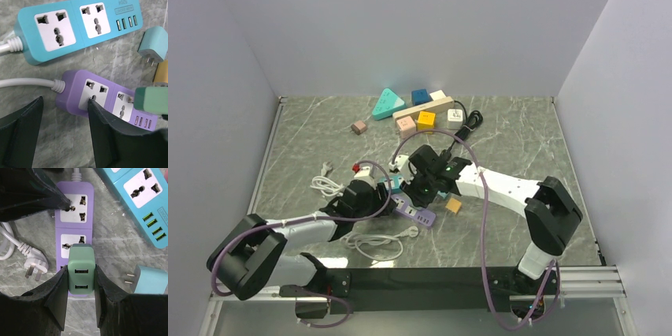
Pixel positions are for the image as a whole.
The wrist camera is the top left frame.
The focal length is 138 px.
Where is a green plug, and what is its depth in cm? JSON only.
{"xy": [165, 101], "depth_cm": 12.8}
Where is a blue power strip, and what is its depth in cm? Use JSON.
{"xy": [74, 24], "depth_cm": 13.7}
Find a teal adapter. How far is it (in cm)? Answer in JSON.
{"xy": [155, 42], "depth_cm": 20.5}
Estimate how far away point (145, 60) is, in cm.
23.6
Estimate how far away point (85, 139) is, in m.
0.187
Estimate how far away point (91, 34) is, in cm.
14.6
